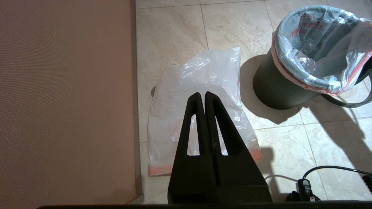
[request] need distance the spot at [131, 166] to the new bag seen at [212, 74]
Say it as you would aloud.
[reply] Thirty-five centimetres.
[request] What distance is the spot at [35, 153] from the camera at? Say it as you would aloud.
[reply] Twenty-one centimetres.
[request] Less than 25 centimetres between the lens and the new bag seen at [212, 74]? Reply YES or NO.
[reply] NO.
[request] What distance separates the bin seen at [276, 87] from the camera? Say it as you would aloud.
[reply] Fifty-nine centimetres.
[request] From where this photo was taken, how far away is the spot at [60, 102]? Say it as you would aloud.
[reply] Twenty-six centimetres.
[request] what is distance of the spot at [22, 54] to the camera
Say it as you would aloud.
[reply] Twenty-one centimetres.
